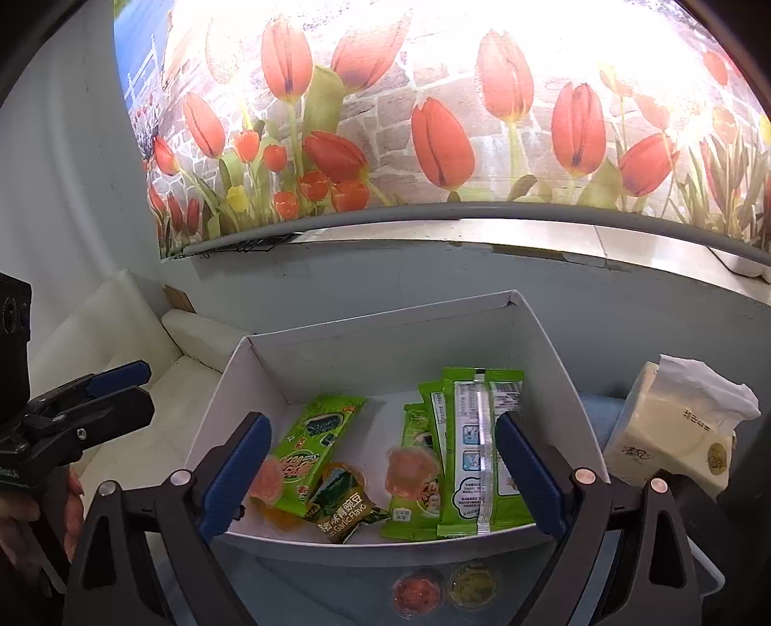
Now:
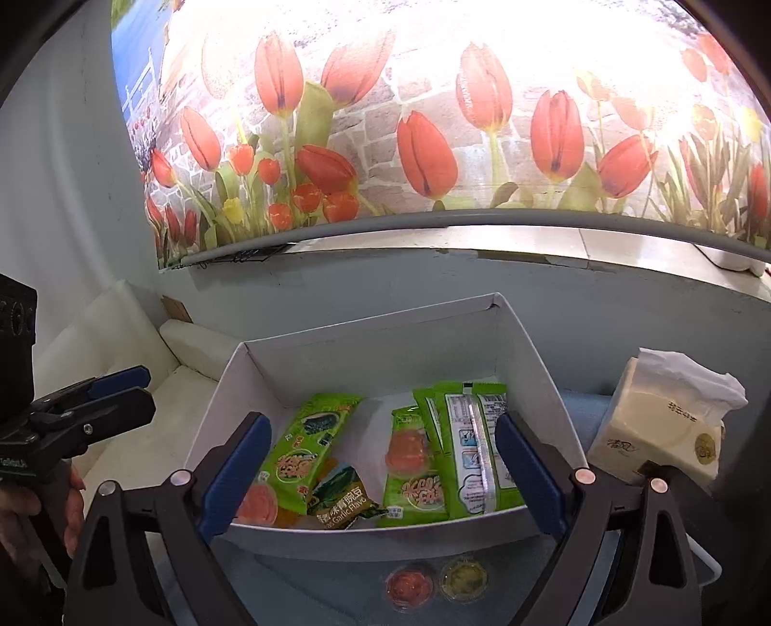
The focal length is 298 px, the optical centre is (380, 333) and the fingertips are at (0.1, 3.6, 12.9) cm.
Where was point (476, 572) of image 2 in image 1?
[485, 579]
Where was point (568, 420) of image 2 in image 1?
[590, 429]
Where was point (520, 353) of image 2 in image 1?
[538, 354]
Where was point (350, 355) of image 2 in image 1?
[357, 352]
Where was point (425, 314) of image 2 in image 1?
[437, 311]
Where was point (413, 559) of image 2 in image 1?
[419, 565]
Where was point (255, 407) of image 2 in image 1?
[257, 405]
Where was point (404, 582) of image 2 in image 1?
[412, 590]
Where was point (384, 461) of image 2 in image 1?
[388, 462]
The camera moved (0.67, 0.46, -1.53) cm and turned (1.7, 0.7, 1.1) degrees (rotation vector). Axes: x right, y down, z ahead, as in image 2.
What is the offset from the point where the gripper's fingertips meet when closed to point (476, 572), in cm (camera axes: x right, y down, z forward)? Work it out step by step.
Match in image 1: (485, 579)
Lens distortion: too large to triangulate
Depth by eye ≈ 16.5 cm
Right of the camera ≈ 7.4 cm
Down from the camera ≈ 18.5 cm
Offset = (right, down, depth) - fingertips = (7.4, 18.5, 16.5) - (0.1, 3.6, 12.9) = (7.3, 14.9, 3.6) cm
Between the fingers? no
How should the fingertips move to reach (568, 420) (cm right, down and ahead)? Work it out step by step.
Match in image 1: (590, 429)
Lens distortion: too large to triangulate
Depth by eye ≈ 15.2 cm
Right of the camera ≈ 11.7 cm
Down from the camera ≈ 5.4 cm
Offset = (right, down, depth) - fingertips = (11.7, 5.4, 15.2) - (0.1, 3.6, 12.9) = (11.6, 1.8, 2.3) cm
Between the fingers? no
